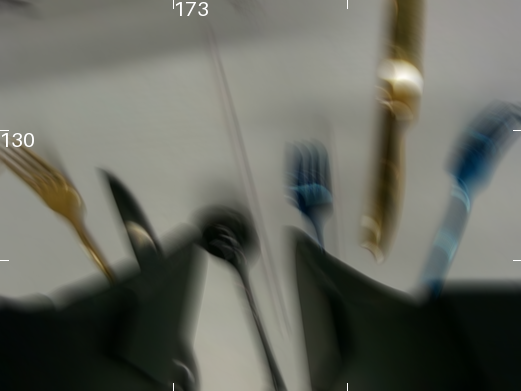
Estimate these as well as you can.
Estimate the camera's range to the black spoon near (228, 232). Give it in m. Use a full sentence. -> In this image, the depth of the black spoon near (228, 232) is roughly 0.205 metres.
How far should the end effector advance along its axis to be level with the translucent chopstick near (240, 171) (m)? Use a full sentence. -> Along the tool axis, the translucent chopstick near (240, 171) sits beyond the tool tip by 0.068 metres.
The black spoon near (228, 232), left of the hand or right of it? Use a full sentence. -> For alignment with the black spoon near (228, 232), the direction of travel is left.
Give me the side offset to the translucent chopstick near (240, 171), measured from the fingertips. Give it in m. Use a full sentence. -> With respect to the gripper tips, the lateral displacement of the translucent chopstick near (240, 171) is 0.006 metres left.
